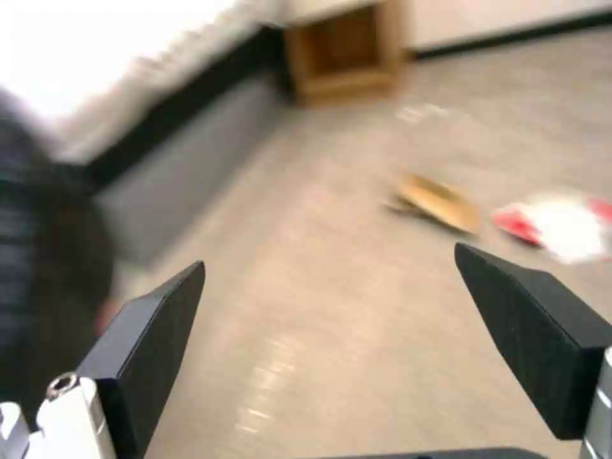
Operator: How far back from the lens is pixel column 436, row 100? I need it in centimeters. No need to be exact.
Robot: Roughly 107 centimeters.
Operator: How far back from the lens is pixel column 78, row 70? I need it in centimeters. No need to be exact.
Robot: Roughly 64 centimeters.
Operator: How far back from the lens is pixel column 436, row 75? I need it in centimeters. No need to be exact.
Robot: Roughly 123 centimeters.
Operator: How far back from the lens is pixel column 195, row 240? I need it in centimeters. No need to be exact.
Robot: Roughly 88 centimeters.
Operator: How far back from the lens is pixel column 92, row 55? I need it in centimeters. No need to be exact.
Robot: Roughly 66 centimeters.
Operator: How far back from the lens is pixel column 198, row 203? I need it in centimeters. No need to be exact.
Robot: Roughly 97 centimeters.
